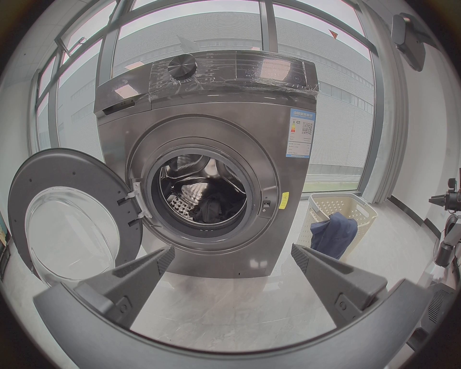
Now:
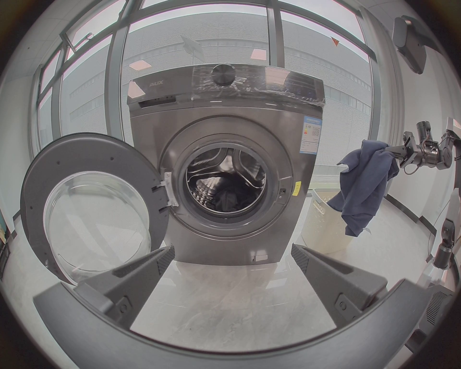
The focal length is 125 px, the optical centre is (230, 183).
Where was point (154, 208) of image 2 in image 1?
[122, 222]
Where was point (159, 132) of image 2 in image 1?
[123, 140]
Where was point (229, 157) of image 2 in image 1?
[213, 161]
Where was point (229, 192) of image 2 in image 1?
[212, 200]
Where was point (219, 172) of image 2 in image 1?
[203, 177]
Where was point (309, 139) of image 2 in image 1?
[298, 139]
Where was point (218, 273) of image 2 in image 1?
[203, 285]
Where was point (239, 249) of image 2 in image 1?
[222, 263]
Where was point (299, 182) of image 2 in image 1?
[286, 193]
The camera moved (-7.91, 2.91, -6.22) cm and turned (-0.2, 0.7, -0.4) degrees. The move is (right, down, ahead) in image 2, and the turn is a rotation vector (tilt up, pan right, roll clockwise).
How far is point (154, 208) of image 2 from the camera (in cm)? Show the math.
Match in image 1: (122, 222)
Lens distortion: too large to triangulate
Estimated depth ≈ 33.7 cm
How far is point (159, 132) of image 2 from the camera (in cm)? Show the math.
Match in image 1: (123, 140)
Lens distortion: too large to triangulate
Estimated depth ≈ 31.3 cm
